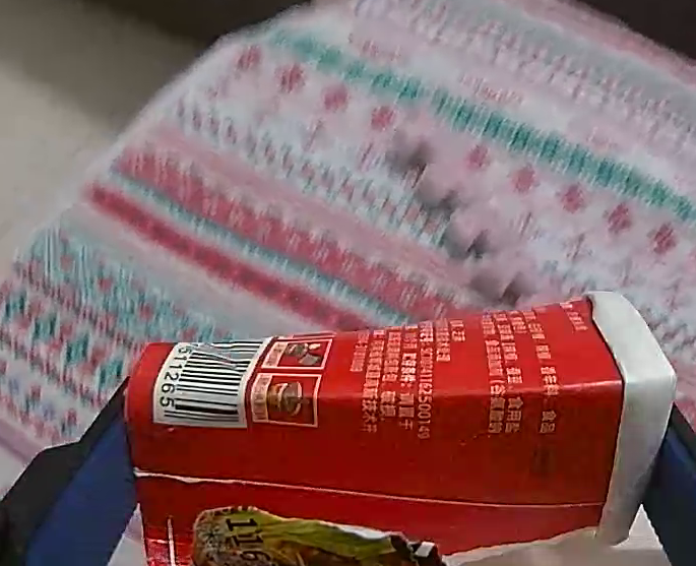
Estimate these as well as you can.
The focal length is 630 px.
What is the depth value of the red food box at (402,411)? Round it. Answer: 9cm
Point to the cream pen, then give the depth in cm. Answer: I can't see the cream pen here.
